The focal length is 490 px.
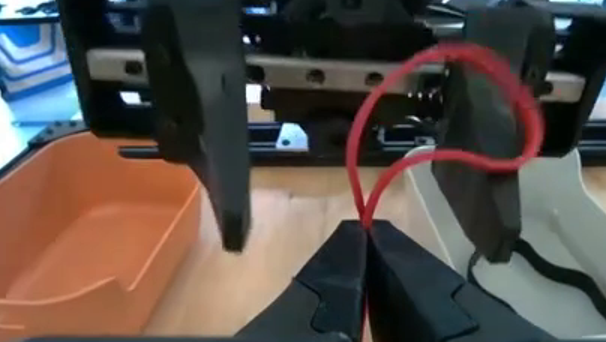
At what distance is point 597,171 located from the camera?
18.68 inches

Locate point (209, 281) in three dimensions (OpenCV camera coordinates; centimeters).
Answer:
(-7.2, 8.6, 38.4)

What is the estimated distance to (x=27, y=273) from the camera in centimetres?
40.0

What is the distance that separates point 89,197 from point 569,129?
41.5cm

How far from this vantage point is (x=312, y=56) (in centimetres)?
16.5

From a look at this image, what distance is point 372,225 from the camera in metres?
0.102

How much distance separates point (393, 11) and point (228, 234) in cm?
10.5

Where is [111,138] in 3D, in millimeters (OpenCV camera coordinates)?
(-69, -12, 179)

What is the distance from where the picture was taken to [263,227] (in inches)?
17.19

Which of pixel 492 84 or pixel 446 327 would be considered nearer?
pixel 446 327

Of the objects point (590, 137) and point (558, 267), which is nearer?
point (558, 267)

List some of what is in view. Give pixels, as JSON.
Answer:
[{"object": "red rubber band", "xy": [440, 120]}]

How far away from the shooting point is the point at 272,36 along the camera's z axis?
16.2 cm

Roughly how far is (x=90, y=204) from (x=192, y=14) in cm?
37.8

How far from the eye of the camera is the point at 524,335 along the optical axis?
0.188 ft

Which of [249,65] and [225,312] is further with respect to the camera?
[225,312]

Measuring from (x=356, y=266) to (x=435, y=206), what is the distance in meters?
0.336

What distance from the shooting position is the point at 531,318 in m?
0.323
